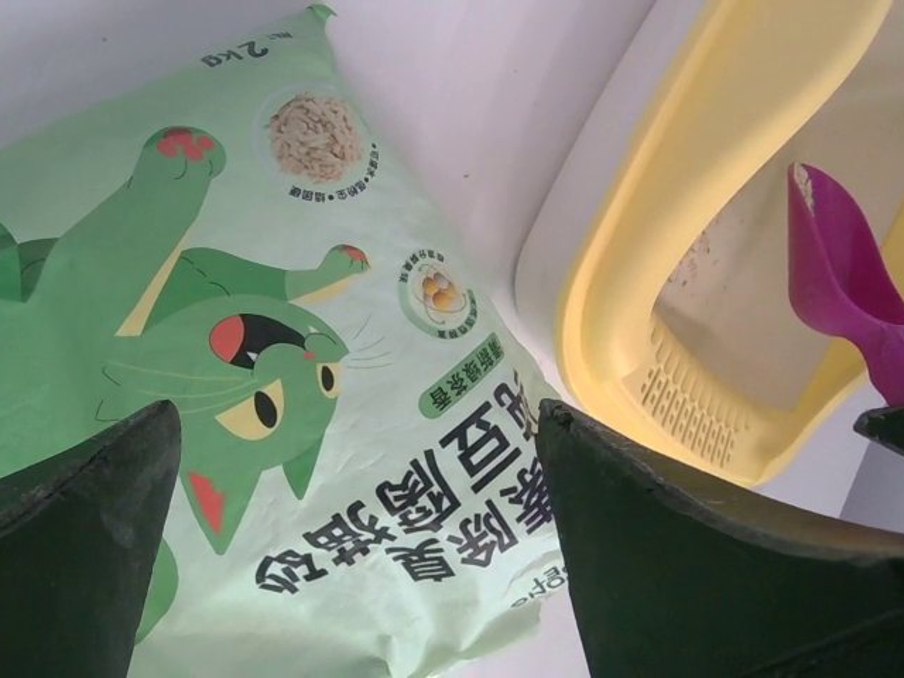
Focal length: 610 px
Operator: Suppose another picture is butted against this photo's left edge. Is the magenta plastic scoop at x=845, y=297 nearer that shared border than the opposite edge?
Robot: No.
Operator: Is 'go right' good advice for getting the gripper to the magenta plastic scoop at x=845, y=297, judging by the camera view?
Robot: Yes.
